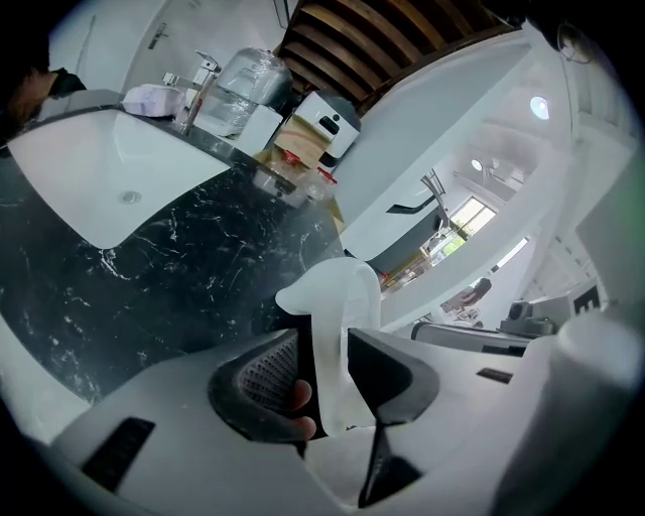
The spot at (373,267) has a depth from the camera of fifty-one inches.
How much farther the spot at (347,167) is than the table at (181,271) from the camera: forty-four inches.
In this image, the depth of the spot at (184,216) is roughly five inches.
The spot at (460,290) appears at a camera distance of thirty-seven inches.
